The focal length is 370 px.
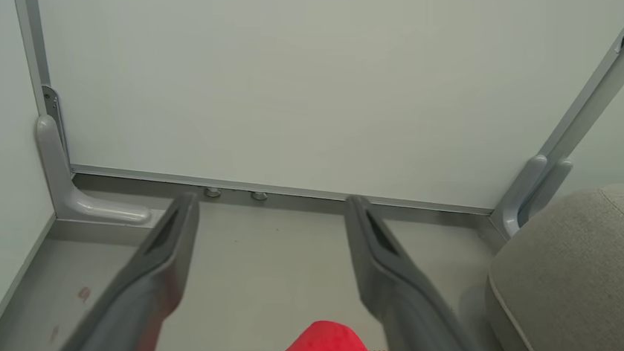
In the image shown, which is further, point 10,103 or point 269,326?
point 269,326

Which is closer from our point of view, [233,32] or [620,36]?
[233,32]

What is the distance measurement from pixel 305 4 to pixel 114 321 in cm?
57.7

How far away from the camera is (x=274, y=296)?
635mm

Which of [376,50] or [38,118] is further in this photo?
[376,50]

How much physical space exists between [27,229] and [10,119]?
165 millimetres

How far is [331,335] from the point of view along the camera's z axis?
42.1 cm

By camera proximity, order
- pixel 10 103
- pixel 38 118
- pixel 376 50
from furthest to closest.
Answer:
pixel 376 50, pixel 38 118, pixel 10 103

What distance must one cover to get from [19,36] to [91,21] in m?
0.137

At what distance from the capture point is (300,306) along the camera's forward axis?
0.635 metres

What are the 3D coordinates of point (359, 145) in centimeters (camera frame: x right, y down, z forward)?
(9.2, -5.9, 73.6)

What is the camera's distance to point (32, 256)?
1.561 feet

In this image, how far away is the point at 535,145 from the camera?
813 millimetres

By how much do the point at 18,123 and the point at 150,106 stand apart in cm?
22.3

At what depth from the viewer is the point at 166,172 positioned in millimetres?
693

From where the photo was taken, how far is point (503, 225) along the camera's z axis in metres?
0.882

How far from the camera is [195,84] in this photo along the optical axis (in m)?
0.598

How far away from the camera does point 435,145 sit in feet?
2.525

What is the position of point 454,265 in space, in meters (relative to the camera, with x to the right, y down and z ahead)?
(0.308, 0.197, 0.830)

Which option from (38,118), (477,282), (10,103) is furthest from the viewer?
(477,282)

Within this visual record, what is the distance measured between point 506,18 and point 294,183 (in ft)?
1.517

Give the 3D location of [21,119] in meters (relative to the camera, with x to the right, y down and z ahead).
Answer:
(-0.371, -0.074, 0.415)
